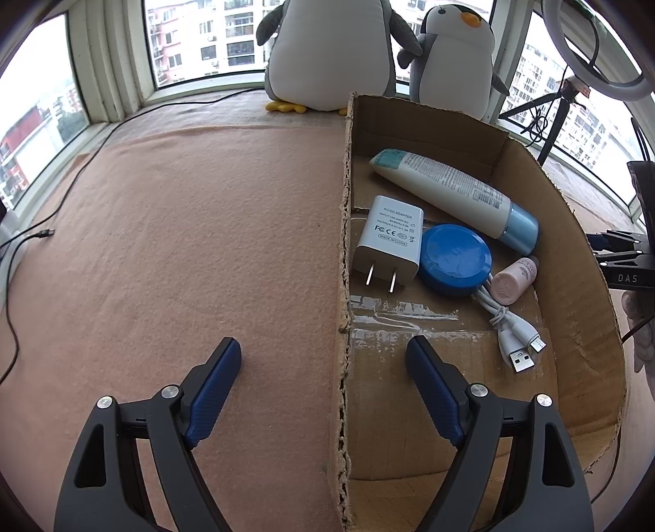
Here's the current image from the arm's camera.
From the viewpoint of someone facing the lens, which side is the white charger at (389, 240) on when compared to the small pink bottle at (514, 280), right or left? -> right
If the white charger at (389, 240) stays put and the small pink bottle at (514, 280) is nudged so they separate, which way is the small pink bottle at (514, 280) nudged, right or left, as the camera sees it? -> right
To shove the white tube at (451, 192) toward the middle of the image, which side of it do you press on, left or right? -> right
